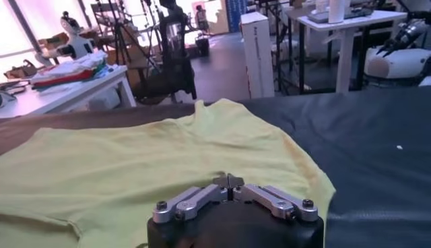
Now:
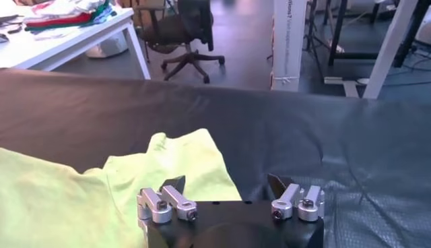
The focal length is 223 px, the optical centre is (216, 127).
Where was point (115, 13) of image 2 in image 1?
[112, 69]
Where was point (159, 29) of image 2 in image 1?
[147, 85]
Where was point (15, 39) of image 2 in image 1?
[22, 97]
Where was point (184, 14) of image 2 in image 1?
[168, 70]
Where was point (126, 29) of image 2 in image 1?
[121, 82]
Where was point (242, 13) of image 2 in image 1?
[218, 68]
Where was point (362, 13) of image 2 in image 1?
[319, 59]
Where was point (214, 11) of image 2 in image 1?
[194, 67]
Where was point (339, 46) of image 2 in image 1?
[305, 84]
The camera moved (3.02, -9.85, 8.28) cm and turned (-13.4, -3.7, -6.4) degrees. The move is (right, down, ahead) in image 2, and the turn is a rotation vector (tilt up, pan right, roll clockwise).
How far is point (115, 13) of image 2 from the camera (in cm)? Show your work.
Same point in image 1: (112, 69)
Lens distortion: small
Corrected for the turn = (112, 69) rotated by (13.4, 3.7, 6.4) degrees = (130, -1)
Shift in x = 130 - 115 = 15 px
Pixels from centre = 130 - 216 = -86 px
Depth = (focal length · move right - pixels from centre · move ahead) / shift = (223 · 3.02 - (-86) · 8.28) / 15 = (673.46 - (-712.08)) / 15 = 1385.54 / 15 = 92.4 cm
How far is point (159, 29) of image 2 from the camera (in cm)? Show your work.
Same point in image 1: (147, 85)
Lens distortion: small
Corrected for the turn = (147, 85) rotated by (13.4, 3.7, 6.4) degrees = (166, 21)
Shift in y = 21 - 29 = -8 px, too small to triangulate
Estimated depth ≈ 164.3 cm
